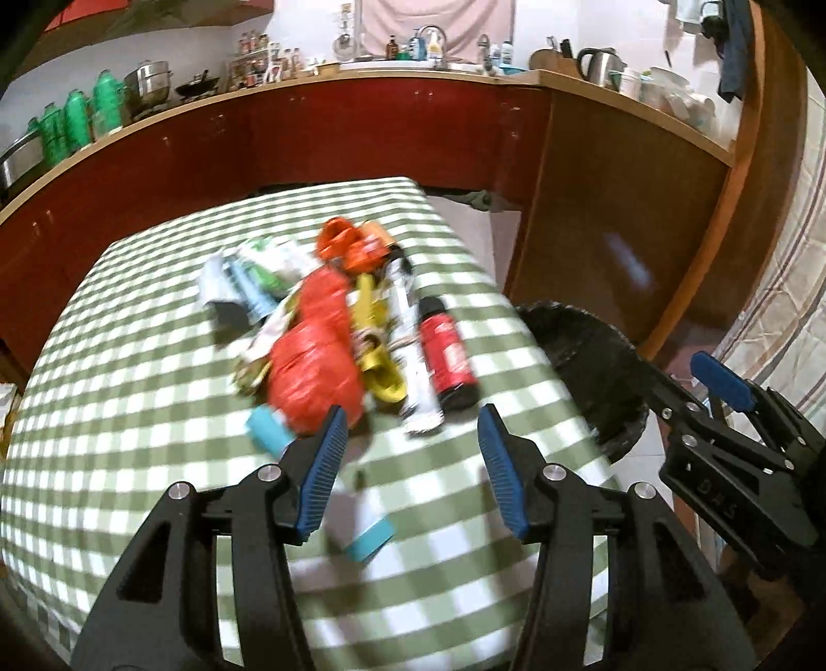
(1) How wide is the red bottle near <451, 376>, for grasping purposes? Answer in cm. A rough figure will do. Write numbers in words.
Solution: Two centimetres
